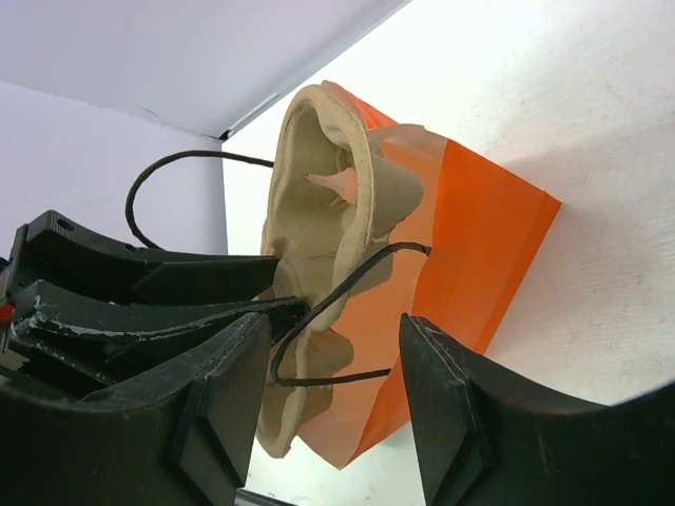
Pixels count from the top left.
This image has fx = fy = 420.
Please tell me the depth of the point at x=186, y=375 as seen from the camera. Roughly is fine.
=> Approximately 3in.
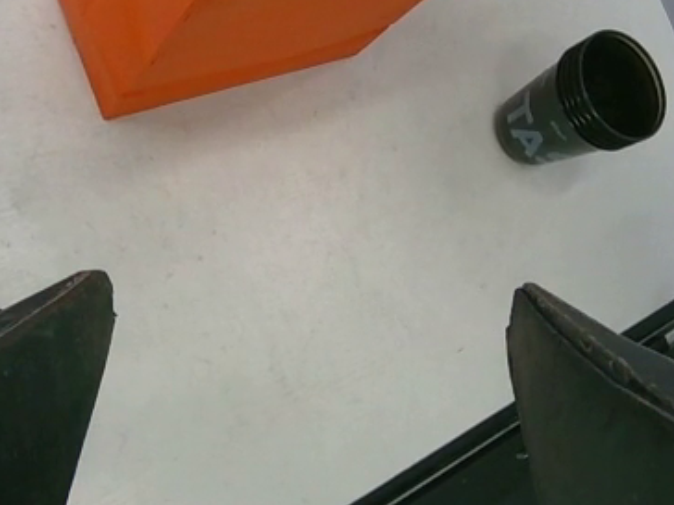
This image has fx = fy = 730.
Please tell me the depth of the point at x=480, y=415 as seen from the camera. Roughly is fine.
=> Approximately 22in.
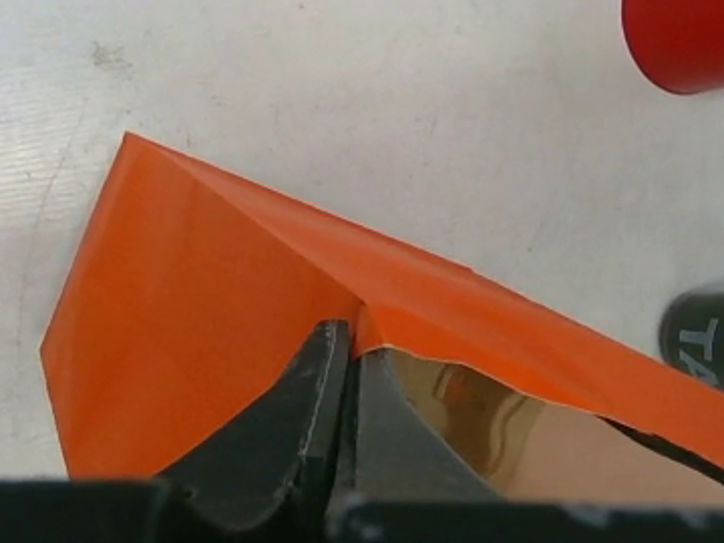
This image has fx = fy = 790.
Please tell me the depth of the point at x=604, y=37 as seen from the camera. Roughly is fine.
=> Approximately 20in.
